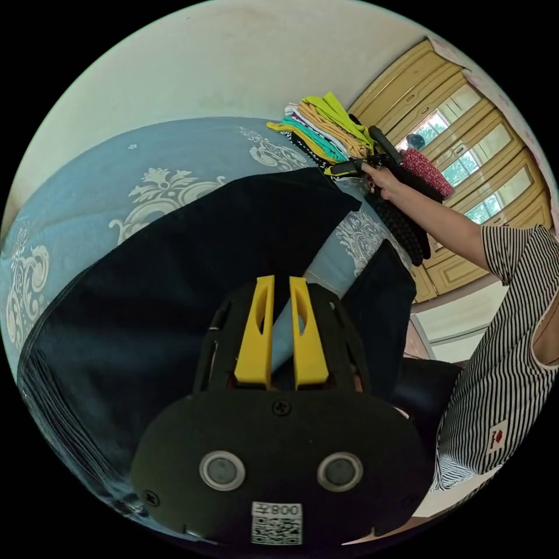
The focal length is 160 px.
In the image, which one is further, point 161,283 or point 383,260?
point 383,260

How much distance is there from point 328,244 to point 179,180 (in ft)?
1.029

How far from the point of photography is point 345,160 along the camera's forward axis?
1.365 ft

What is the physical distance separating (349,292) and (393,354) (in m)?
0.173

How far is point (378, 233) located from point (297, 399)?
0.554 meters

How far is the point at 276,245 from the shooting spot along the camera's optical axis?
0.259 m

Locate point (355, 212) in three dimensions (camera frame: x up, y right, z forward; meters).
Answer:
(0.214, 0.222, 0.438)

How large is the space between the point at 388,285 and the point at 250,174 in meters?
0.413

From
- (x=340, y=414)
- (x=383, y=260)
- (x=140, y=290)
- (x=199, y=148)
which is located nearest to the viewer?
(x=340, y=414)

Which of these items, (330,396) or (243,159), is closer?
(330,396)

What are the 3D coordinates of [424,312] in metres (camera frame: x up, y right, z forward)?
(-0.308, 1.545, 1.362)

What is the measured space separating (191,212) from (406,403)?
0.584 m

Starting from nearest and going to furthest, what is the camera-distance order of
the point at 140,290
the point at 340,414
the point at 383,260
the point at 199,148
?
the point at 340,414 < the point at 140,290 < the point at 199,148 < the point at 383,260

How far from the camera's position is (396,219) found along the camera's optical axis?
49.9 cm

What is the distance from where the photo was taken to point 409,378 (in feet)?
0.919

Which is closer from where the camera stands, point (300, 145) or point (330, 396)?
point (330, 396)

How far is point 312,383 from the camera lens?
0.204 ft

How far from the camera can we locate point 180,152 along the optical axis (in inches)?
9.44

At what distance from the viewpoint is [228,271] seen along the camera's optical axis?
8.23 inches

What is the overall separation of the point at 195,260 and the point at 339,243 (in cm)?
28.4

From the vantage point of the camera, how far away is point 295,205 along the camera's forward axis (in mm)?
310

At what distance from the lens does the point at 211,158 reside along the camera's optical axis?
0.892ft

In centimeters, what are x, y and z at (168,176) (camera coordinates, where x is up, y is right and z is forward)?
(19.4, -20.4, 21.3)
